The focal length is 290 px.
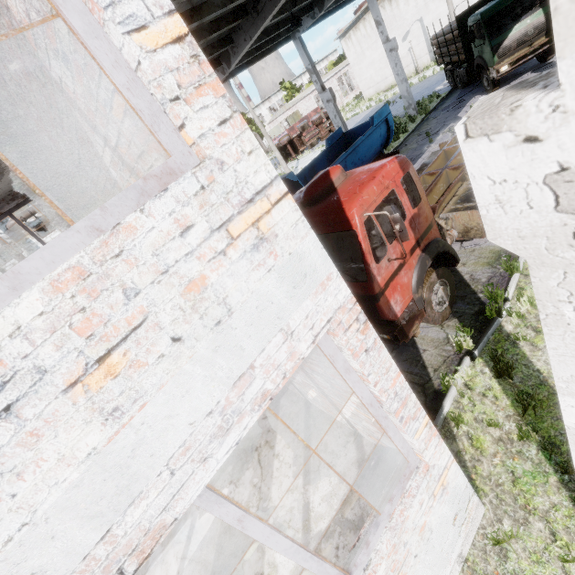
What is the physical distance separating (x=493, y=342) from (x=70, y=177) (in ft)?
26.5

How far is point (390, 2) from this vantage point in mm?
30512

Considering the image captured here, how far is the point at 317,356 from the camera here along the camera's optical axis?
282cm

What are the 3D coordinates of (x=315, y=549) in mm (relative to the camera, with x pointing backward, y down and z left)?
(-3652, 3289, -353)

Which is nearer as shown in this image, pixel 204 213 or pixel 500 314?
pixel 204 213

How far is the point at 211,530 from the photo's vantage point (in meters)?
4.62

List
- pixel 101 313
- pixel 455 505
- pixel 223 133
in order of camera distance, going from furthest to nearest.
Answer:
pixel 455 505 → pixel 223 133 → pixel 101 313

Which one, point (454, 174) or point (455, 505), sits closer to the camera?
point (455, 505)

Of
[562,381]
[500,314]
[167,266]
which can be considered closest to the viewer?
[167,266]

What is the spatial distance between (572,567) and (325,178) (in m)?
6.23

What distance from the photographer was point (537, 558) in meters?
3.43

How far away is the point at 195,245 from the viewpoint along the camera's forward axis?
1479mm

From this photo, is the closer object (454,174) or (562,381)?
(562,381)

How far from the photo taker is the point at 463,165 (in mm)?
7994

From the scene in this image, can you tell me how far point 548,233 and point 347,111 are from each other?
46.6m

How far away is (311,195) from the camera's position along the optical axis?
18.5 ft

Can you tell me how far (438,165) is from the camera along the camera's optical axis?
9388 mm

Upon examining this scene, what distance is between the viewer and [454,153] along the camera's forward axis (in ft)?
28.9

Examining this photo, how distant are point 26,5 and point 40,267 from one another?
1.54 m

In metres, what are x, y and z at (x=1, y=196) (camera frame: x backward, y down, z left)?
(-8.22, -2.58, 8.07)

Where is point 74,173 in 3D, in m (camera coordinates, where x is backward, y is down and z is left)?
(-4.30, -1.68, 3.14)

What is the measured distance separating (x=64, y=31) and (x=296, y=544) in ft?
11.8

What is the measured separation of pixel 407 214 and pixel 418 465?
13.0 feet
